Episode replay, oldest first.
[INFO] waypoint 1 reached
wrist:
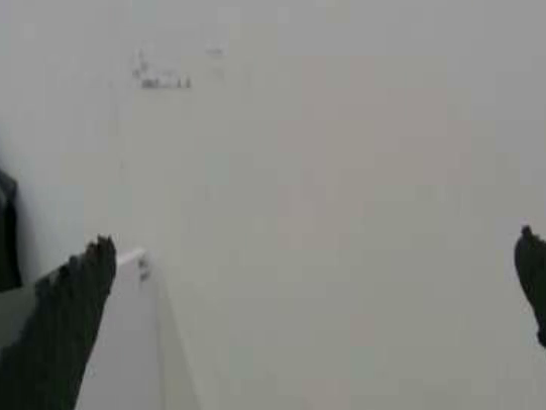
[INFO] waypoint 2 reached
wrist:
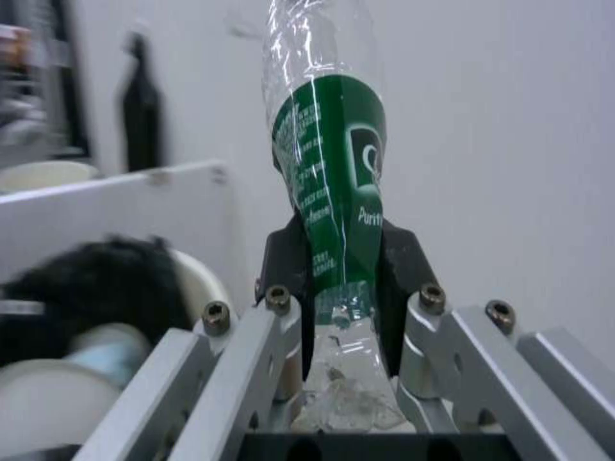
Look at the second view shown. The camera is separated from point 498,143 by 0.409 m.
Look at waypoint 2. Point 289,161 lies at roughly 0.114 m from the camera.
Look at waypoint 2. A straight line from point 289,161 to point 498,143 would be 0.396 m long.
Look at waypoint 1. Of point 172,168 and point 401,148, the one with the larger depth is point 172,168.
